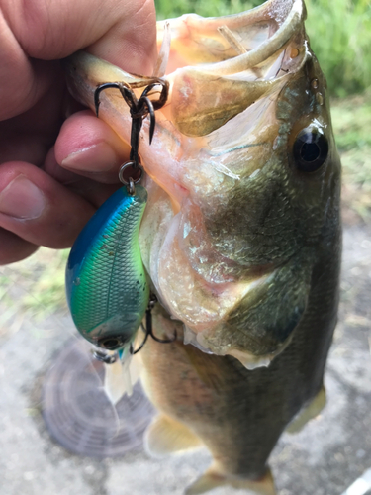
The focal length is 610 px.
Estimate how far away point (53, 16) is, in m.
0.180
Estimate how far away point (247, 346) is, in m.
0.205
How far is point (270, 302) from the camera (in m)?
0.204
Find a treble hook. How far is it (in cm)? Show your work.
Position in the image: (137, 108)
Edges: (134, 83), (138, 164)
Apparent span = sqrt((138 - 134)^2 + (164 - 83)^2) = 81 px
Actual span ≈ 2.2 cm
Depth = focal length * actual span / apparent span = 610 * 2.2 / 81 = 16.6 cm
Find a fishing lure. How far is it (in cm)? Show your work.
Position in the image: (114, 250)
Edges: (100, 357), (153, 78)
Apparent span = sqrt((153 - 100)^2 + (357 - 78)^2) = 284 px
Actual span ≈ 8.9 cm
Depth = focal length * actual span / apparent span = 610 * 8.9 / 284 = 19.1 cm
